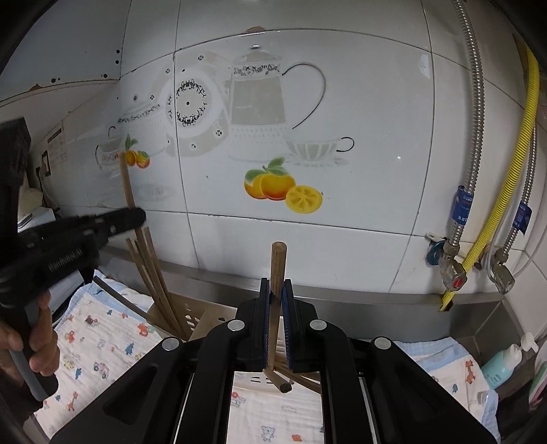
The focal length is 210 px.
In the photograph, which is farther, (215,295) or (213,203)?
(215,295)

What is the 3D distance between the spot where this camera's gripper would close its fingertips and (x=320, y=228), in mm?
160

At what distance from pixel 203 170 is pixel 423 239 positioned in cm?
32.2

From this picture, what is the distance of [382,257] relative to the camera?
0.272m

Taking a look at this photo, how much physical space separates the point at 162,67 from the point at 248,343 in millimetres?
336

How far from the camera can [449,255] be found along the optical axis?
0.204m

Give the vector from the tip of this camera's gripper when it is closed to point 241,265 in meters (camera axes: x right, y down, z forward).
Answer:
(-0.052, 0.017, 0.205)

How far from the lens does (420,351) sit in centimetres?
28.6

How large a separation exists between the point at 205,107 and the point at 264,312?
0.817 feet

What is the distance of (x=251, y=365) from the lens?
0.208 ft

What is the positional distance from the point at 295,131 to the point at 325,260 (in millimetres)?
179

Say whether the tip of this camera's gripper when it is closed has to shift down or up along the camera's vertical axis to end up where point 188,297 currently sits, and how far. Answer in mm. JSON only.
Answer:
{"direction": "down", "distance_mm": 52}

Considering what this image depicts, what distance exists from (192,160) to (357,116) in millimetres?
217

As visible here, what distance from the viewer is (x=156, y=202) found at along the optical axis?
31.1cm

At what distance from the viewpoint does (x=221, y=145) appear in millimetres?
244

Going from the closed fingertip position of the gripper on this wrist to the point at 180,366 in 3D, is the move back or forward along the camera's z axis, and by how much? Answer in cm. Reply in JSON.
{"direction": "back", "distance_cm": 7.4}

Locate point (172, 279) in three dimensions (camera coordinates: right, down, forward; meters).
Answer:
(-0.189, 0.089, 0.355)

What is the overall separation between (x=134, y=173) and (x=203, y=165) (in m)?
0.147

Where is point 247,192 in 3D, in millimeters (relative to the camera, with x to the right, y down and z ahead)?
(-33, -52, 269)

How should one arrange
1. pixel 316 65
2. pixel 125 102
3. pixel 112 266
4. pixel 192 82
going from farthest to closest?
pixel 112 266 > pixel 125 102 > pixel 192 82 > pixel 316 65

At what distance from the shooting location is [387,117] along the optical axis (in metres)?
0.184

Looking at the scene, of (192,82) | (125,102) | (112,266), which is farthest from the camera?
(112,266)

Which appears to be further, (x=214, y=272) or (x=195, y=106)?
(x=214, y=272)

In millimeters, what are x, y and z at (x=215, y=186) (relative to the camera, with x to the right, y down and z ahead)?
(-78, -62, 275)

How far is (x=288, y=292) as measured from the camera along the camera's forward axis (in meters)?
0.107

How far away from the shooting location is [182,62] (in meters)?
0.191
